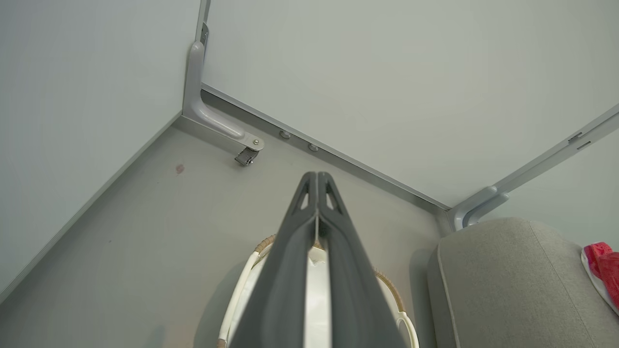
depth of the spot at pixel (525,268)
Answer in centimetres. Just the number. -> 42.7
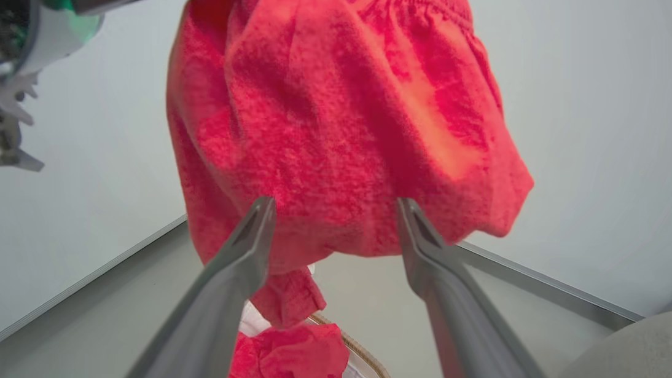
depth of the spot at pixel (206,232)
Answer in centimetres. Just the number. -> 13.6
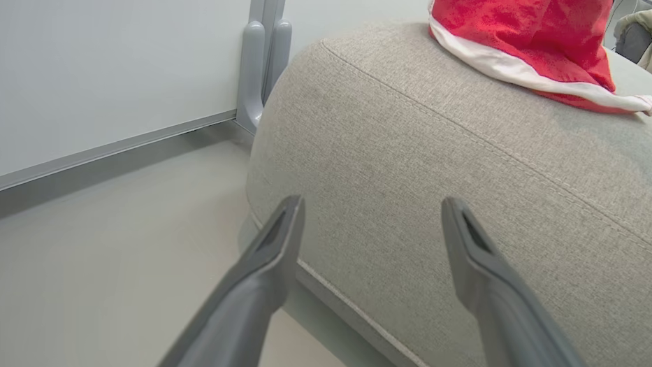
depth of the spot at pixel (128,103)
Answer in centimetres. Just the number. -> 48.2
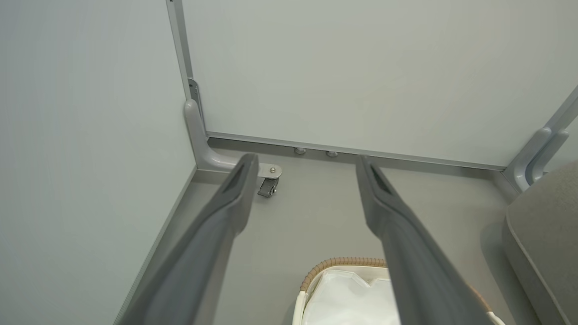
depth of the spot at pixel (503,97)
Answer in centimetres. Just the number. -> 56.2
